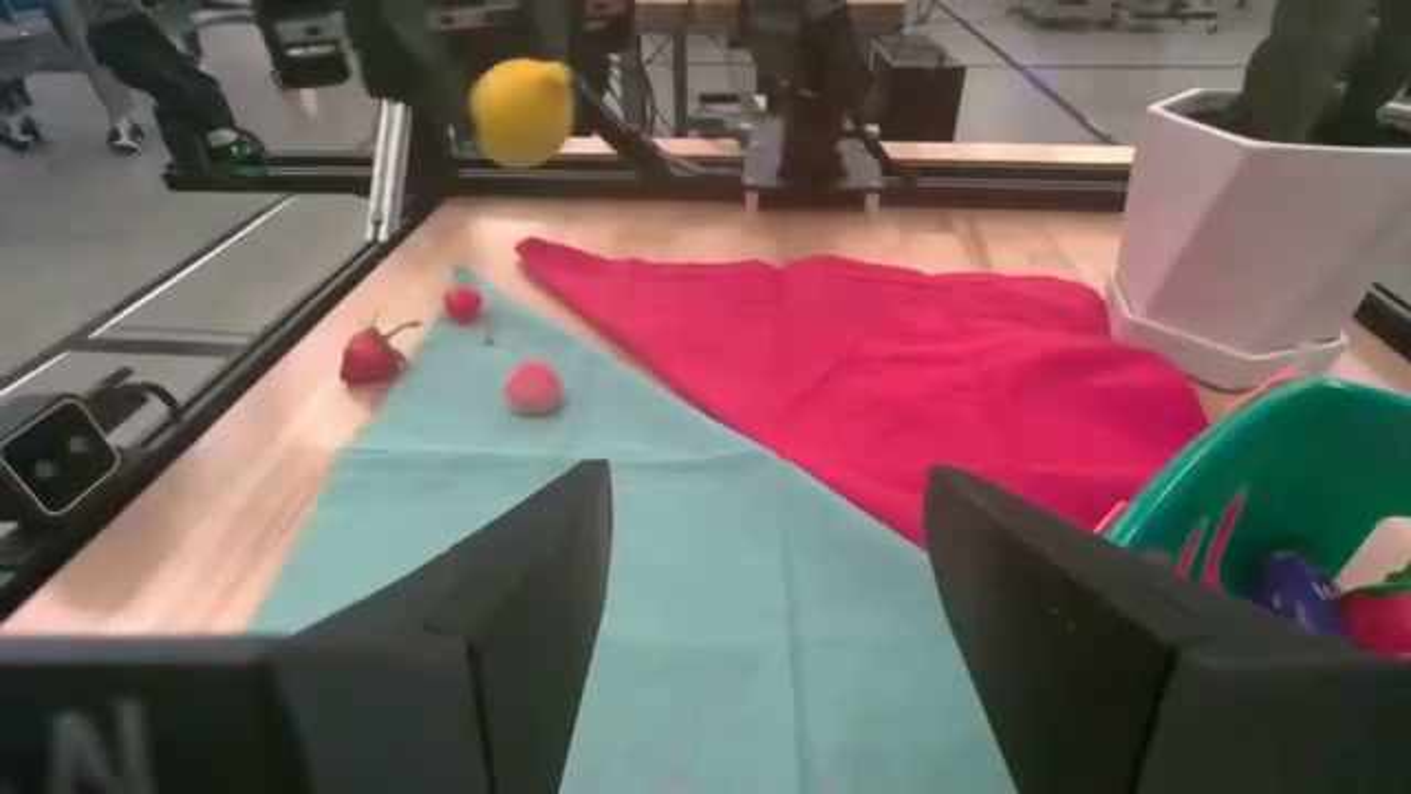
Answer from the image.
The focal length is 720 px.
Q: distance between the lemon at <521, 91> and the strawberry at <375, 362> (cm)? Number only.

20.3

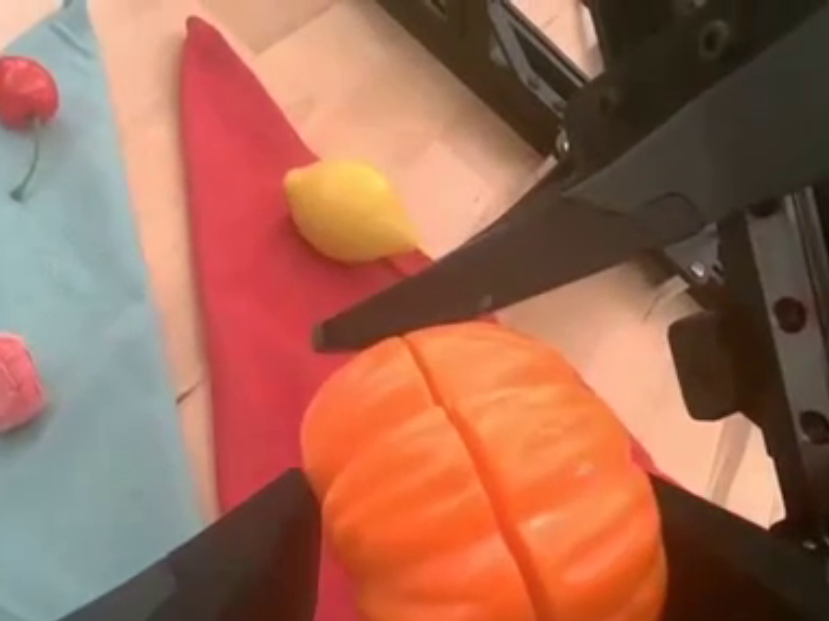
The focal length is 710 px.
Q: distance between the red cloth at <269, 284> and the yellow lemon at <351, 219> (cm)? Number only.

4.4

